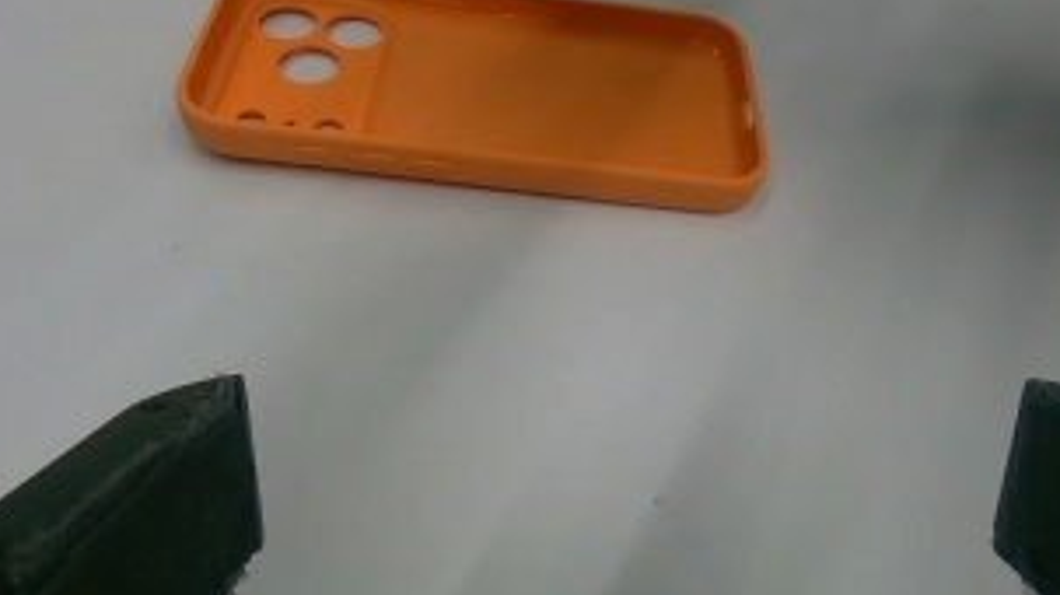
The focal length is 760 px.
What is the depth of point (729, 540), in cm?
15.5
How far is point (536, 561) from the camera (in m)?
0.148
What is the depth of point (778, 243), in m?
0.201
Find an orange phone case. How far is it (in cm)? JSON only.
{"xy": [519, 82], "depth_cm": 22.1}
